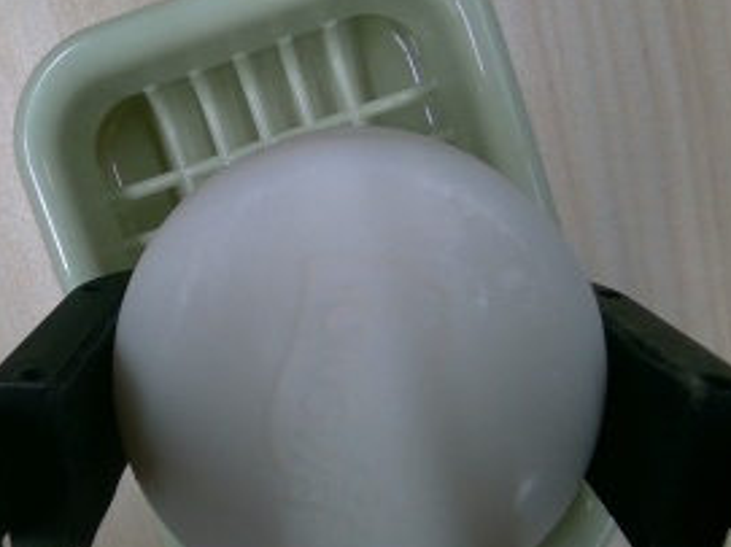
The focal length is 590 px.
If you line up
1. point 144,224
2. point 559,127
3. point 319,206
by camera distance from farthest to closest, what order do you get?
point 559,127
point 144,224
point 319,206

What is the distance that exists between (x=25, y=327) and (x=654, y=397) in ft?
0.398

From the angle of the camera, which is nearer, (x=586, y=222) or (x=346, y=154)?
(x=346, y=154)

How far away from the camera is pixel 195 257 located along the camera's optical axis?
0.066m

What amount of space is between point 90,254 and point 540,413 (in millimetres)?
73

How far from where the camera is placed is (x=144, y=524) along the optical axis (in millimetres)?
135

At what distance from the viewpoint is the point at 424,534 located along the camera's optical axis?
69 millimetres

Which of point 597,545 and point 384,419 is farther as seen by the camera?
point 597,545

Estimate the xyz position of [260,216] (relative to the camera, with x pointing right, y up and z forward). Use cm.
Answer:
(-1.2, 0.6, 6.5)

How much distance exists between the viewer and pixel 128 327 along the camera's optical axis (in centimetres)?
6.9

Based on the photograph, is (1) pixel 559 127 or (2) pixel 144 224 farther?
(1) pixel 559 127

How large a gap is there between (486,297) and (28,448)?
0.180ft

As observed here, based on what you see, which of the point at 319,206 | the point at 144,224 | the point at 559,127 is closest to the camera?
the point at 319,206

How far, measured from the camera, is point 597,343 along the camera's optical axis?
77mm

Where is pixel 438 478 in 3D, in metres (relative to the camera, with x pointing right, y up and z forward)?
(0.008, -0.023, 0.069)

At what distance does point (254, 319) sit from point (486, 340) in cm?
2.6

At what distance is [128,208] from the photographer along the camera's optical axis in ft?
0.356

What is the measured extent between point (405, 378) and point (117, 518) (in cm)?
10.4

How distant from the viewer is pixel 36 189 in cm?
9.0

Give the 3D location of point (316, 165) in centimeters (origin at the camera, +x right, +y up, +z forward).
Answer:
(-0.6, 1.2, 6.6)

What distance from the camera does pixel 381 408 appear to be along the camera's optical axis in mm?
67

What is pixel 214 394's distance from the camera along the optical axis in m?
0.066

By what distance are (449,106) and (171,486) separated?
0.242ft
